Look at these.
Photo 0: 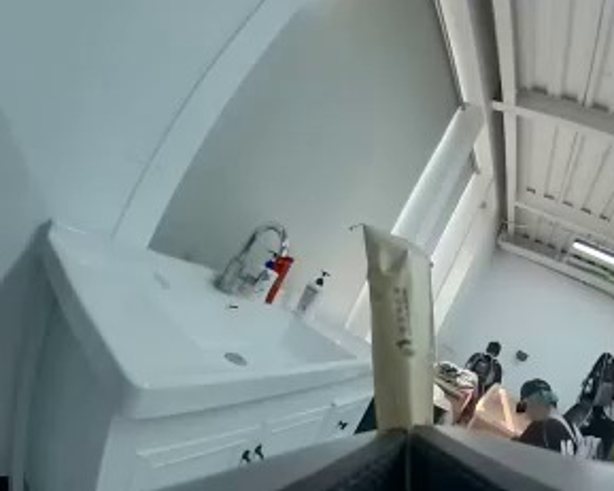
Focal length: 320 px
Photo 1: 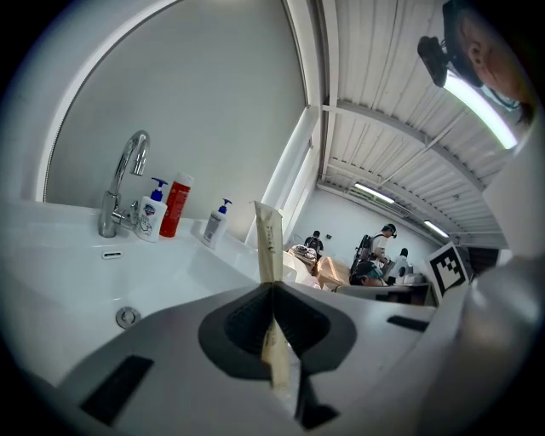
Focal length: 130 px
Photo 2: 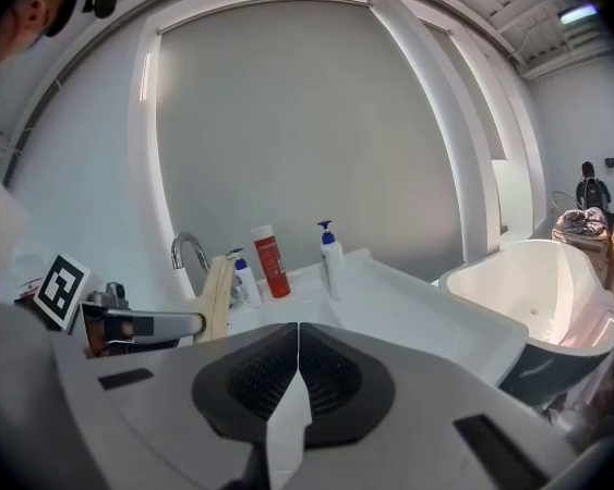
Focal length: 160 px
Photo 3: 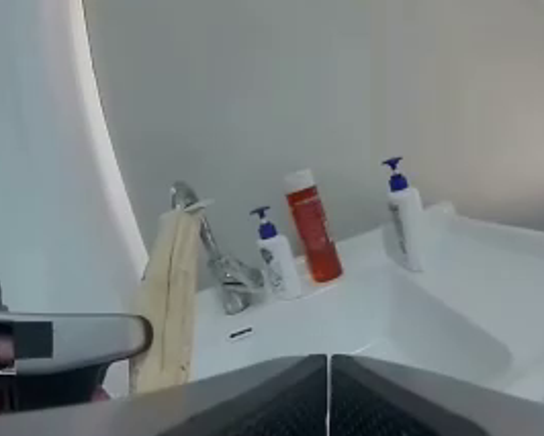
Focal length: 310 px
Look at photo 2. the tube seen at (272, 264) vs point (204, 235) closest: tube seen at (272, 264)
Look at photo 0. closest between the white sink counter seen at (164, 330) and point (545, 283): white sink counter seen at (164, 330)
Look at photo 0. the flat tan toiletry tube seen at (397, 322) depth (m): 0.10
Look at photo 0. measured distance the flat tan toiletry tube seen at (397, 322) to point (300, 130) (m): 1.29
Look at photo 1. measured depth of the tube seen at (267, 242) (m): 0.11
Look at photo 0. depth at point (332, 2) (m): 1.11
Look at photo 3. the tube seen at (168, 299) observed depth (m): 0.20
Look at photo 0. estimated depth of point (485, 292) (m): 4.25
